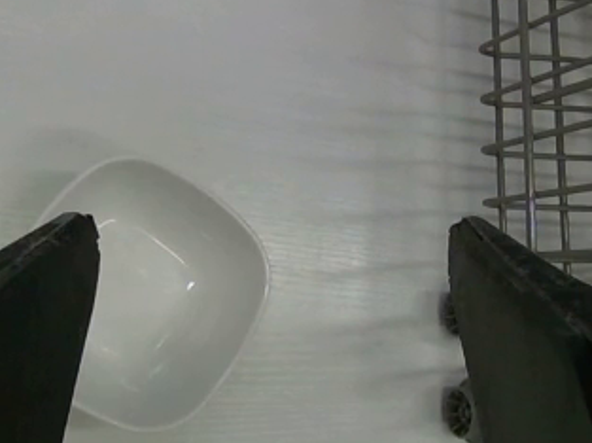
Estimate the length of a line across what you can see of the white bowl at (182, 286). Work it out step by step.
Physical size ≈ 11.1 cm
Edges: (138, 159), (186, 417)
Size in the image = √((186 - 138)² + (417 - 159)²) = 262 px
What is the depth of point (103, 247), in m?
0.341
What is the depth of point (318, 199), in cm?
39.8
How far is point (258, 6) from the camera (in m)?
0.404
